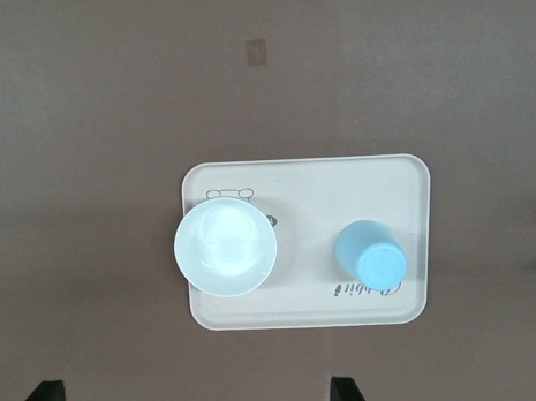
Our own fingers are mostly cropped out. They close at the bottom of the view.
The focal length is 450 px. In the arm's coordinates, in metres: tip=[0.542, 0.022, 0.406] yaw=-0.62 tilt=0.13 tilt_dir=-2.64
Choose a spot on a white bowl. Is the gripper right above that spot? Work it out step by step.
White bowl: pixel (226, 239)
Going straight down, the gripper lands at: (236, 207)
Error right in the image ~ -0.014 m
Error up in the image ~ -0.042 m
Image right, in the arm's axes = (cos(yaw), sin(yaw)) = (cos(-0.62), sin(-0.62)) = (0.814, -0.581)
Image up, in the arm's axes = (-sin(yaw), cos(yaw)) = (0.581, 0.814)
Move = error right * image right + error up * image up = -0.014 * (0.814, -0.581) + (-0.042) * (0.581, 0.814) = (-0.036, -0.026) m
New position = tip + move = (0.542, 0.022) + (-0.036, -0.026) = (0.506, -0.004) m
Distance to move = sqrt((-0.036)**2 + (-0.026)**2) = 0.044 m
Lined up (within 0.02 m)? 0.044 >= 0.02, so no
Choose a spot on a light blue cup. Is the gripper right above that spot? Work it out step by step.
Light blue cup: pixel (369, 254)
Going straight down, the gripper lands at: (236, 207)
Error right in the image ~ 0.140 m
Error up in the image ~ -0.040 m
Image right, in the arm's axes = (cos(yaw), sin(yaw)) = (cos(-0.62), sin(-0.62)) = (0.814, -0.581)
Image up, in the arm's axes = (-sin(yaw), cos(yaw)) = (0.581, 0.814)
Move = error right * image right + error up * image up = 0.140 * (0.814, -0.581) + (-0.040) * (0.581, 0.814) = (0.091, -0.114) m
New position = tip + move = (0.542, 0.022) + (0.091, -0.114) = (0.633, -0.092) m
Distance to move = sqrt(0.091**2 + (-0.114)**2) = 0.146 m
Lined up (within 0.02 m)? 0.146 >= 0.02, so no
